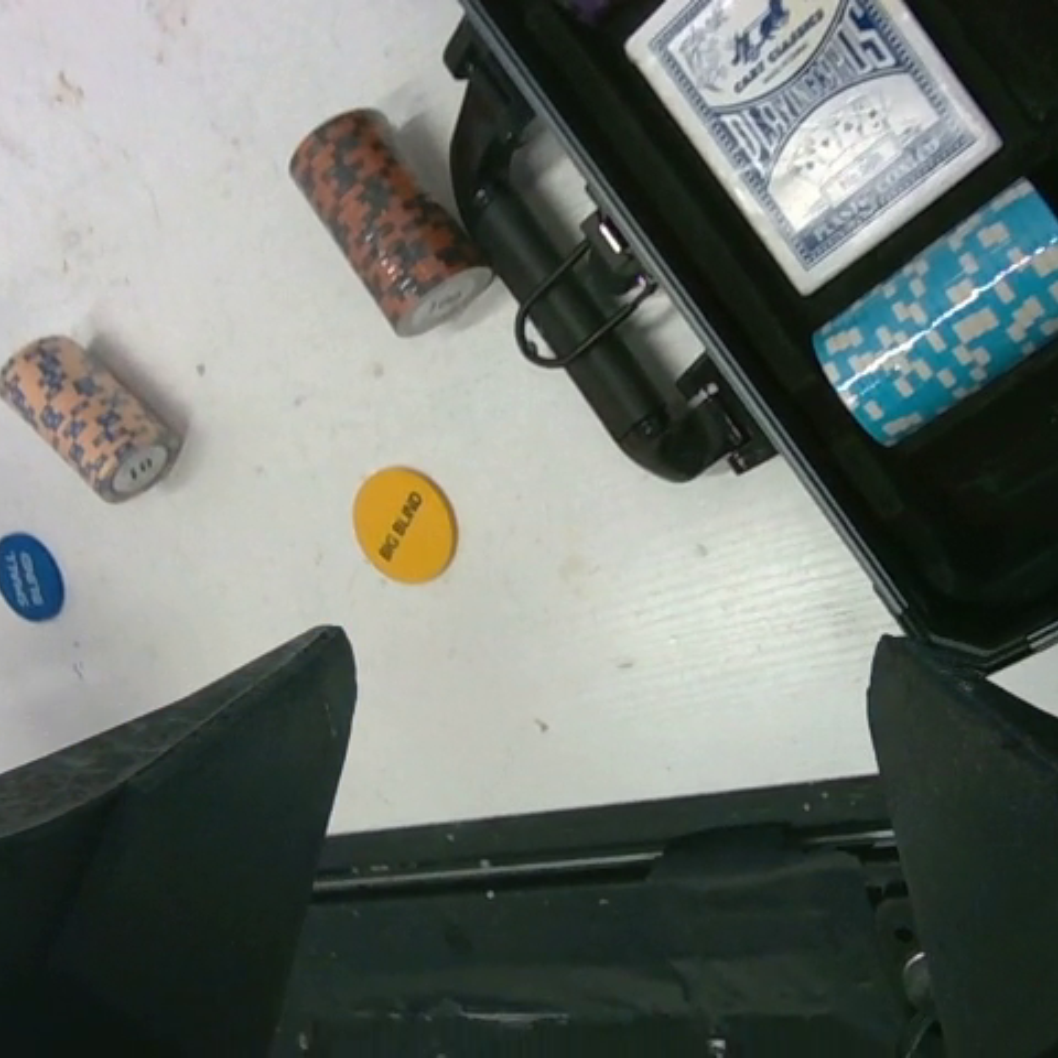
[INFO] the yellow disc near (404, 512) width: 48mm
[INFO] more distant of the yellow disc near (404, 512) / the blue disc near (27, 574): the blue disc
